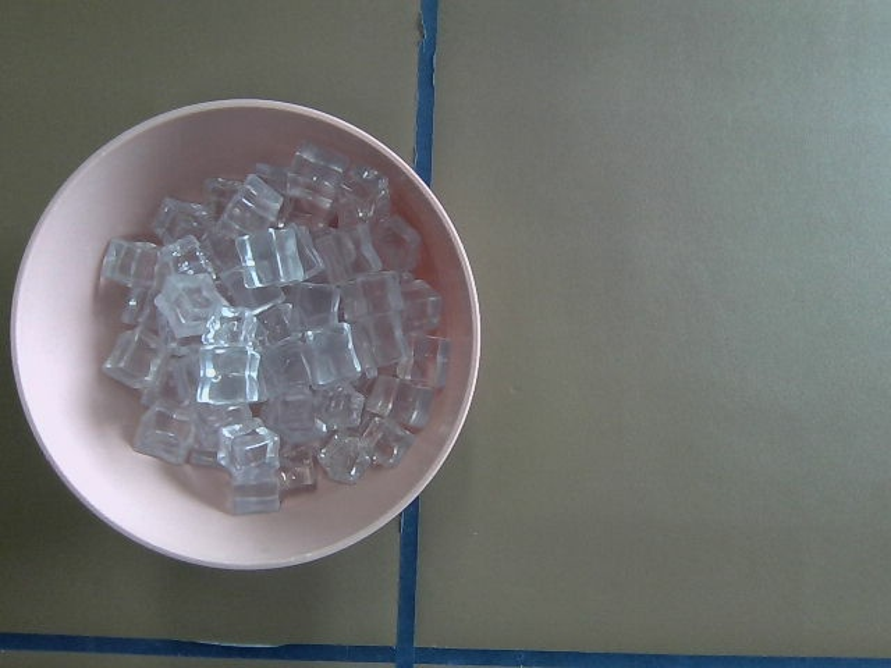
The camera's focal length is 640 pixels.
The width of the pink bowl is 20.1 cm.
